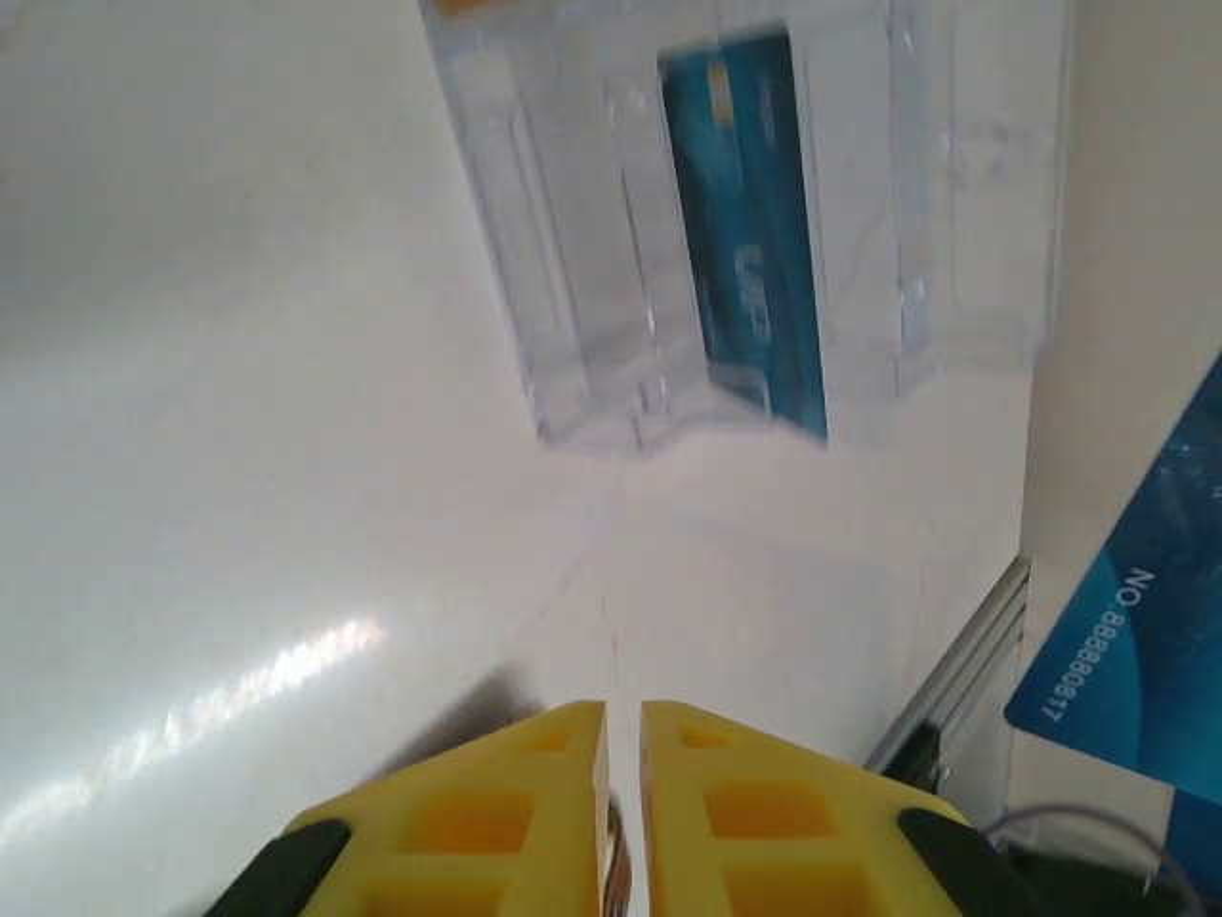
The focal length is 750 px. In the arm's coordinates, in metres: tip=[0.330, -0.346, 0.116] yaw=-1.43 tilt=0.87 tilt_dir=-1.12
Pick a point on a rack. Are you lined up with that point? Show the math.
Rack: at (573, 287)
Going straight down, the gripper lands at: (281, 565)
Offset right in the picture ~ 0.084 m
Offset up in the picture ~ 0.057 m
Picture right, in the arm's axes = (cos(yaw), sin(yaw)) = (cos(-1.43), sin(-1.43)) = (0.140, -0.990)
Picture up, in the arm's axes = (-sin(yaw), cos(yaw)) = (0.990, 0.140)
Move = offset right * picture right + offset up * picture up = 0.084 * (0.140, -0.990) + 0.057 * (0.990, 0.140) = (0.068, -0.075) m
Goal = tip + move = (0.330, -0.346) + (0.068, -0.075) = (0.398, -0.421) m
Length of the move = sqrt(0.068**2 + (-0.075)**2) = 0.101 m
Lined up (within 0.02 m)? 0.101 >= 0.02, so no
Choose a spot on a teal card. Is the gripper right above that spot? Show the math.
Teal card: at (745, 230)
Going straight down, the gripper lands at: (281, 565)
Offset right in the picture ~ 0.091 m
Offset up in the picture ~ 0.069 m
Picture right, in the arm's axes = (cos(yaw), sin(yaw)) = (cos(-1.43), sin(-1.43)) = (0.140, -0.990)
Picture up, in the arm's axes = (-sin(yaw), cos(yaw)) = (0.990, 0.140)
Move = offset right * picture right + offset up * picture up = 0.091 * (0.140, -0.990) + 0.069 * (0.990, 0.140) = (0.081, -0.080) m
Goal = tip + move = (0.330, -0.346) + (0.081, -0.080) = (0.411, -0.426) m
Length of the move = sqrt(0.081**2 + (-0.080)**2) = 0.114 m
Lined up (within 0.02 m)? 0.114 >= 0.02, so no
